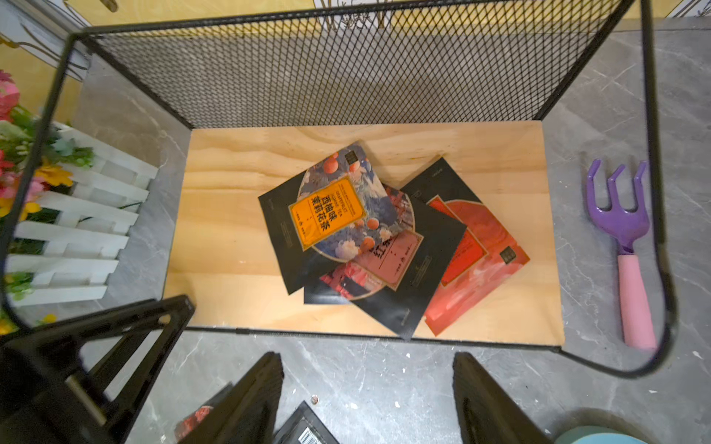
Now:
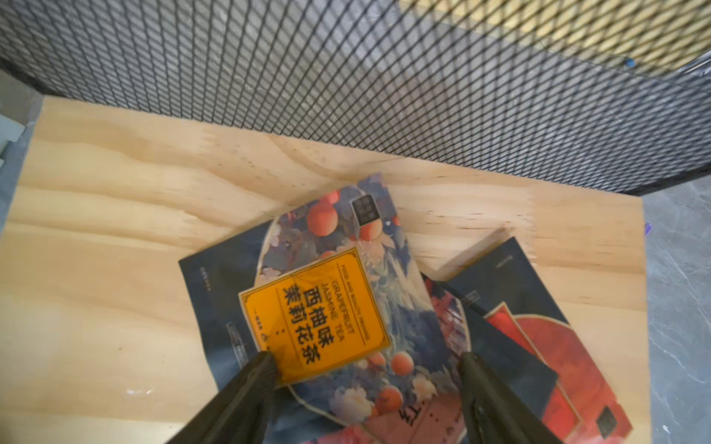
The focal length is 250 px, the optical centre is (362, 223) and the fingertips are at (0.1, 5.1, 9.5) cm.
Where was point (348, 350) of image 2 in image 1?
[344, 220]
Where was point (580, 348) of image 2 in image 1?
[490, 216]
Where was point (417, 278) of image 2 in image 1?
[378, 183]
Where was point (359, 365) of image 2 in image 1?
[350, 226]
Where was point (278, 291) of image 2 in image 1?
[308, 200]
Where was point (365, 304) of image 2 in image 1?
[352, 198]
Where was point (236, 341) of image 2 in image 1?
[285, 231]
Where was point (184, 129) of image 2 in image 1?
[255, 132]
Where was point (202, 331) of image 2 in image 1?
[270, 226]
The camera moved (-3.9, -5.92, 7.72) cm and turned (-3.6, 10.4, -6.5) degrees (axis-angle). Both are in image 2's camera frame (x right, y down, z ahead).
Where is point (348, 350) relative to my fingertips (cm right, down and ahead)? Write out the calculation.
Same point in image 1: (344, 220)
Lens distortion: small
Without the rotation = (344, 220) rotated by (3.6, -10.4, 6.5) degrees = (299, 199)
Disparity in y = 199 - 350 = -151 px
Pixels from centre = 199 - 223 = -24 px
Depth = (focal length * move down - pixels from centre * move ahead) / disparity = (250 * (-5.92) - (-24) * 7.72) / (-151) = (-1480 - (-185.28)) / (-151) = -1294.72 / (-151) = 8.6 cm
Right of the camera ~ -0.5 cm
Down from the camera ~ 4.1 cm
From the fingertips = (right, down, depth) - fingertips = (-0.5, 4.1, 8.6) - (0.1, 5.1, 9.5) = (-0.6, -1.0, -0.9) cm
Would closing now pinch that exact spot? maybe
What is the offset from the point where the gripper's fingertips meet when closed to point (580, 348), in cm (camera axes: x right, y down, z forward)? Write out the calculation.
Same point in image 1: (490, 216)
Lens distortion: small
Without the rotation = (490, 216) rotated by (3.6, -10.4, 6.5) degrees = (438, 212)
Disparity in x = 438 - 580 = -142 px
Pixels from centre = 438 - 362 = 76 px
Depth = (focal length * move right - pixels from centre * move ahead) / disparity = (250 * (-3.9) - 76 * 7.72) / (-142) = (-975 - 586.72) / (-142) = -1561.72 / (-142) = 11.0 cm
Right of the camera ~ 9.6 cm
Down from the camera ~ 5.2 cm
From the fingertips = (right, down, depth) - fingertips = (9.6, 5.2, 11.0) - (0.1, 5.1, 9.5) = (9.5, 0.1, 1.5) cm
Would closing now pinch that exact spot? no
